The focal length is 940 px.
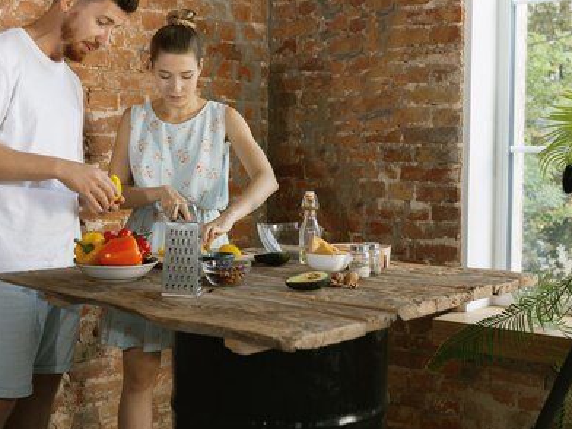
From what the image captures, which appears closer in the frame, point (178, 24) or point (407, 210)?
point (178, 24)

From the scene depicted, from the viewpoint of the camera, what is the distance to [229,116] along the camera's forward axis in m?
3.40

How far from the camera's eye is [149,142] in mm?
3322

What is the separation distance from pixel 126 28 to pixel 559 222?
1.96 meters

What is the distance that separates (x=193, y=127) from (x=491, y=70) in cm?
142

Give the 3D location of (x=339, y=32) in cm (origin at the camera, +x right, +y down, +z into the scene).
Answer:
(24, -83, 427)

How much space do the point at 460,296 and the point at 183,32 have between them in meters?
1.37

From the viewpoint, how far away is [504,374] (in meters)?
3.80

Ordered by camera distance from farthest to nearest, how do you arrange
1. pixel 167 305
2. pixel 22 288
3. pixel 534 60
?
pixel 534 60
pixel 22 288
pixel 167 305

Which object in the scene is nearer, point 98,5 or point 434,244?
point 98,5

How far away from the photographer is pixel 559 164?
11.5 ft

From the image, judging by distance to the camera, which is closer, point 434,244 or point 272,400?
point 272,400

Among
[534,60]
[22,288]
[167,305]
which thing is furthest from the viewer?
[534,60]

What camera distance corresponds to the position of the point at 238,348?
81.6 inches

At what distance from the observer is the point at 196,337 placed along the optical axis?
96.4 inches

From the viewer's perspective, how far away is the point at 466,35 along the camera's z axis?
3.89 metres

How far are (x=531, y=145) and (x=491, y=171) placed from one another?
205 mm

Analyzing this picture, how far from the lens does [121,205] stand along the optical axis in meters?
3.16

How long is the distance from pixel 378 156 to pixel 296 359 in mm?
1946

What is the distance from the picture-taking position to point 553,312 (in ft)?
11.1

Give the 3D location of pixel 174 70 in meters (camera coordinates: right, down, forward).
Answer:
(-0.38, -0.49, 3.20)

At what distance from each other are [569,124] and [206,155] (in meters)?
1.28

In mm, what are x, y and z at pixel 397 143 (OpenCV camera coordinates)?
(487, -309, 4092)
